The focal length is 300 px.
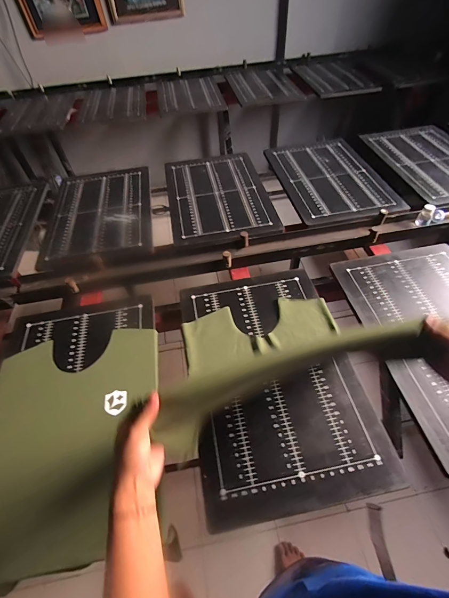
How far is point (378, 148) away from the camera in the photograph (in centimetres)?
127.3

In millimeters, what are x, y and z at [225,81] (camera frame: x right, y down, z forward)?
(5, -1353, 1851)

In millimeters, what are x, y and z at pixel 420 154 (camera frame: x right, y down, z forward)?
(821, -604, 1248)

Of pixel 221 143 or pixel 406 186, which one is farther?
pixel 221 143

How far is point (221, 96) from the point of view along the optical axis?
1.717 m

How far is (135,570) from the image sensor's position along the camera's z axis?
1.113ft

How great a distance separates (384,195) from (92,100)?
1807 millimetres

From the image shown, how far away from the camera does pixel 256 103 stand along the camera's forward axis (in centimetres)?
168.8

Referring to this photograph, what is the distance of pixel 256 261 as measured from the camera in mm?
999

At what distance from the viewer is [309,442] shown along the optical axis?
62.3cm

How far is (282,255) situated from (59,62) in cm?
194.3

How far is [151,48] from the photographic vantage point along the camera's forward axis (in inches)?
73.24

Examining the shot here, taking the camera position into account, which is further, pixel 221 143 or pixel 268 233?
pixel 221 143

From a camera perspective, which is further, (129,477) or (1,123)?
(1,123)

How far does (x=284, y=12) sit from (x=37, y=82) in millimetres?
1561

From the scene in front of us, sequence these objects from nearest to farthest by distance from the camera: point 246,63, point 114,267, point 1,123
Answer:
point 114,267 → point 1,123 → point 246,63

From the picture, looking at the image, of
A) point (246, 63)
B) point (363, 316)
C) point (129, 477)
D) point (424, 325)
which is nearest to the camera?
point (129, 477)

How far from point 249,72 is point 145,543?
2.343 m

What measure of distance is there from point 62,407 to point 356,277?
953mm

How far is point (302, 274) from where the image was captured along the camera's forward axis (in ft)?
2.908

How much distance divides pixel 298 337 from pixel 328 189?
68.2 centimetres

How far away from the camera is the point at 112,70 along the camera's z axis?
6.165 feet

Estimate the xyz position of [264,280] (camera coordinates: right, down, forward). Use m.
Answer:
(0.119, -0.057, 0.894)
